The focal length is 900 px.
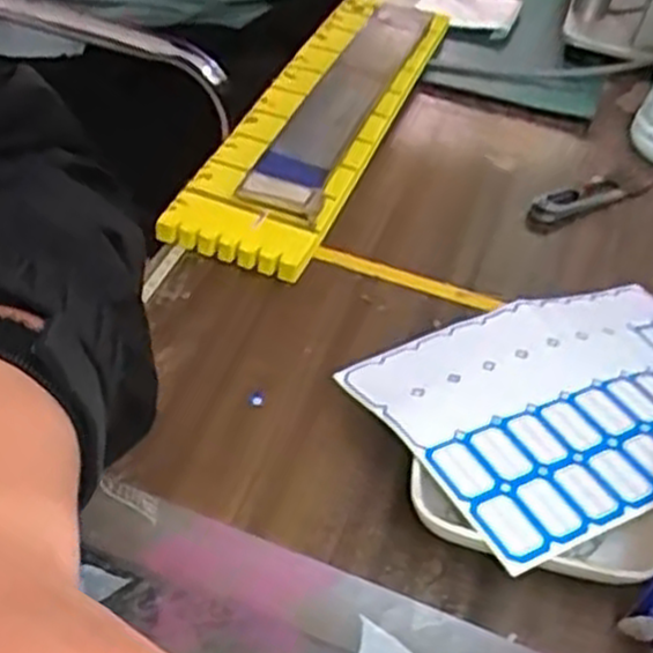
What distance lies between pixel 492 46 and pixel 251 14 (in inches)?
11.73

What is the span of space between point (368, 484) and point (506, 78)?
430 millimetres

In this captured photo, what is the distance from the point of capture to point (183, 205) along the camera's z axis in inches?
19.38

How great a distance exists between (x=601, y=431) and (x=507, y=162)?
27.3 centimetres

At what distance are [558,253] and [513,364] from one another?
6.53 inches

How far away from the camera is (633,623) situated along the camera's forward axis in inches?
13.28

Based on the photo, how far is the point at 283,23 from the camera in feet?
3.057

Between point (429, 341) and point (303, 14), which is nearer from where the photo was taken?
point (429, 341)

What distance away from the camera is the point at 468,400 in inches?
15.36

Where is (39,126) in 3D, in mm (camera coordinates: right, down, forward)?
(-102, -71, 317)

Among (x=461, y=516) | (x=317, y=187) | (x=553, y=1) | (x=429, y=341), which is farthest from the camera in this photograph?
(x=553, y=1)

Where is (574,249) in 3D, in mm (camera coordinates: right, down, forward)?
(148, -46, 558)

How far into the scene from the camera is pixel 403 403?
38.6 cm

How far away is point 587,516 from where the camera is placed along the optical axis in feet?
1.156

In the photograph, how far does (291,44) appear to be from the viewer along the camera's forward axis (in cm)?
91.6

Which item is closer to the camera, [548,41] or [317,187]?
[317,187]

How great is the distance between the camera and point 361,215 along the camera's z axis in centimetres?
59.4

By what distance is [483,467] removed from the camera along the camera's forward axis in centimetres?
36.2

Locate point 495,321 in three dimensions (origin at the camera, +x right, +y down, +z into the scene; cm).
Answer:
(7.9, -0.2, 43.7)

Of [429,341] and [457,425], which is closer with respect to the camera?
[457,425]

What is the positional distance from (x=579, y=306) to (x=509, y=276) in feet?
0.321

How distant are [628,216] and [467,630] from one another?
342 millimetres

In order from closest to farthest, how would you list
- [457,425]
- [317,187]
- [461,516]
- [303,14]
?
[461,516]
[457,425]
[317,187]
[303,14]
